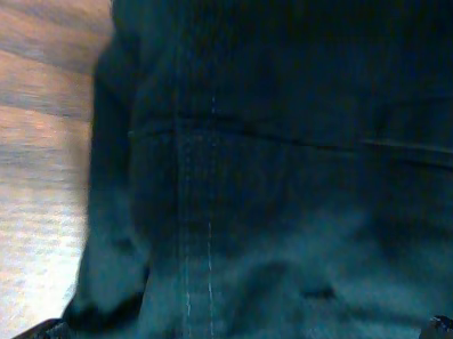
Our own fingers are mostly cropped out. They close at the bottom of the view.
the garment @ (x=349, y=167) horizontal side vs hand:
Right.
the garment camera distance:
13.9 cm.
the garment vertical offset from gripper line, tool frame:
Up: 2.4 cm.
